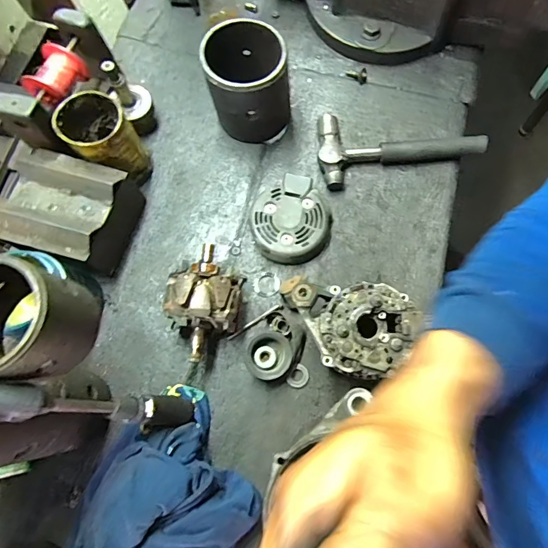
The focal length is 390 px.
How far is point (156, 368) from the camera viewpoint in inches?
20.30

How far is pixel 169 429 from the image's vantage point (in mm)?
457

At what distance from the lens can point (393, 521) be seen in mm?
142

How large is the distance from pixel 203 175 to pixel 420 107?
1.153ft

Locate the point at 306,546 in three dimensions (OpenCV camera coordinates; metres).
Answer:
(0.014, 0.105, 0.155)

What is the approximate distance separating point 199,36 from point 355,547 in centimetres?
72.3

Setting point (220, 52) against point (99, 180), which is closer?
point (99, 180)

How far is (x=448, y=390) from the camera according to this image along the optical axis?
0.190 m

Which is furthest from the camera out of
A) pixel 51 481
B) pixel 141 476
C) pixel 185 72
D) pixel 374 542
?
pixel 185 72

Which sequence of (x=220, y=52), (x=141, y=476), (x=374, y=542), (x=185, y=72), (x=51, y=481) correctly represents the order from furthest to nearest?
(x=185, y=72), (x=220, y=52), (x=51, y=481), (x=141, y=476), (x=374, y=542)

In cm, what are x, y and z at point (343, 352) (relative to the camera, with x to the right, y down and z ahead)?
(7.9, 8.4, 41.8)

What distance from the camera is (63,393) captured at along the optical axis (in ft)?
1.376

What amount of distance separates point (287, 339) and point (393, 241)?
0.203 meters

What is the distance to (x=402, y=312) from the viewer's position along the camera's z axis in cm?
41.7

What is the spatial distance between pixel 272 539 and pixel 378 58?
641mm

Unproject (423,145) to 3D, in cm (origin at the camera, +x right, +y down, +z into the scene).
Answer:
(22.0, -18.6, 53.1)

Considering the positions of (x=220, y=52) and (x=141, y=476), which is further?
(x=220, y=52)

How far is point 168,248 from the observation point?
0.556 m

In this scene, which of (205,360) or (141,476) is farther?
(205,360)

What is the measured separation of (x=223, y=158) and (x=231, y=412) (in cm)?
35.2

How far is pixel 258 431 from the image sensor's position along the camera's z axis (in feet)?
1.631

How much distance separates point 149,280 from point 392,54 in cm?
50.1

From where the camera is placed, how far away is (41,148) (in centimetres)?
52.0
